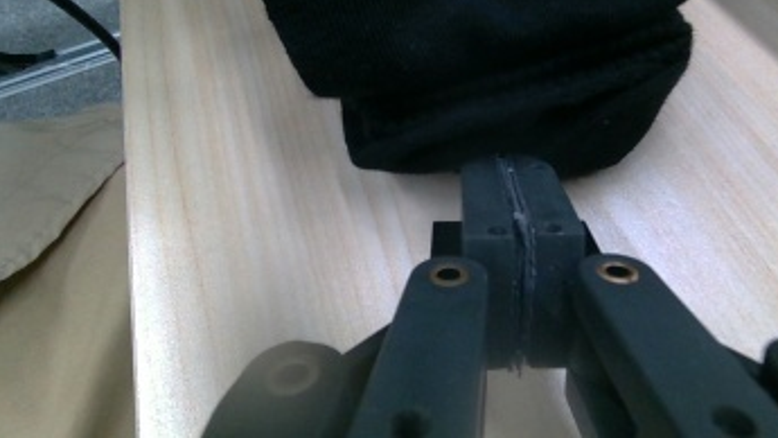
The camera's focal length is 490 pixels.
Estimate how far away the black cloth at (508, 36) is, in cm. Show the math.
Actual size ≈ 7.8 cm
Edges: (280, 36), (691, 36)
Size in the image = 691 − 280 = 411 px
Distance from the camera = focal length × actual size ÷ size in the image = 490 × 7.8 ÷ 411 = 9.3 cm
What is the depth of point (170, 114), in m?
0.141
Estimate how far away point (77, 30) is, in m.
0.922
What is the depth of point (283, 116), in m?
0.137
